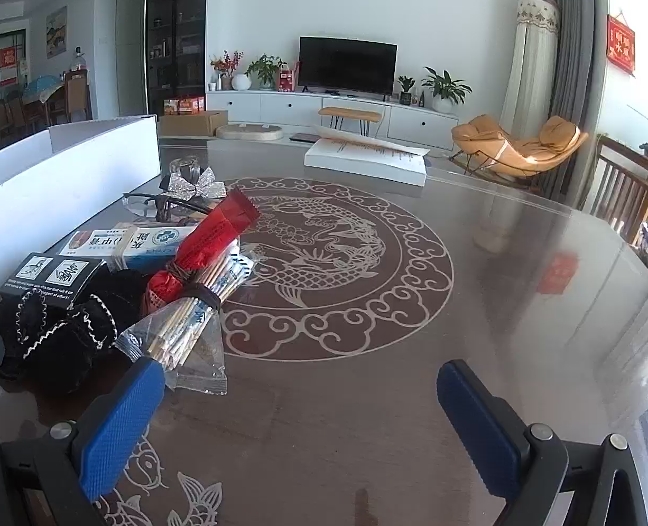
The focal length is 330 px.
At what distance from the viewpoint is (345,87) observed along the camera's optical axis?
2701 millimetres

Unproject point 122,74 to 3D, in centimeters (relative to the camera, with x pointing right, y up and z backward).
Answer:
(-290.1, 282.8, -353.1)

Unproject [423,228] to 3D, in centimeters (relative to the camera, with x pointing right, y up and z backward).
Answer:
(12.4, 4.2, -39.0)

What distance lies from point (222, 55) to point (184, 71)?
0.455m

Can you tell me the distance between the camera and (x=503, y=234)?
406mm

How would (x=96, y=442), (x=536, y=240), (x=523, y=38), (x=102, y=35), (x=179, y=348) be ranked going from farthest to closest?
1. (x=102, y=35)
2. (x=523, y=38)
3. (x=536, y=240)
4. (x=179, y=348)
5. (x=96, y=442)

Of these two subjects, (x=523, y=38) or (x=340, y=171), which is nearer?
(x=340, y=171)

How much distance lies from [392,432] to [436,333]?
9.7 cm

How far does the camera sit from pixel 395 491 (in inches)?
5.53

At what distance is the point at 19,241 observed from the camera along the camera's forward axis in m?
0.236

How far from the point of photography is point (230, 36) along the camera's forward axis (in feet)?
8.610

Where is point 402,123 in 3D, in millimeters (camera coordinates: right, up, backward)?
(708, 1227, -2631)

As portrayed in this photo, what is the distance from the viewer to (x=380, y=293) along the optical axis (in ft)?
0.915

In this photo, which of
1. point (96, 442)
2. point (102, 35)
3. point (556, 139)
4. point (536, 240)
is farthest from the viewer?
point (102, 35)

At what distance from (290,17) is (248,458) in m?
3.366

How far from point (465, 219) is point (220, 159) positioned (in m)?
0.430

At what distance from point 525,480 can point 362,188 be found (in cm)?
46.1

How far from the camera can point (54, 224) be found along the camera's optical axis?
0.285 m

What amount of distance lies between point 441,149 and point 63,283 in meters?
2.968

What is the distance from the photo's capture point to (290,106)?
2.750 m

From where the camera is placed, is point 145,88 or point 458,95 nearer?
point 458,95

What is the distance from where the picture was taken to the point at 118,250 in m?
0.235

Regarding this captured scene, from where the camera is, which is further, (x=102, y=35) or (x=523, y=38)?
(x=102, y=35)
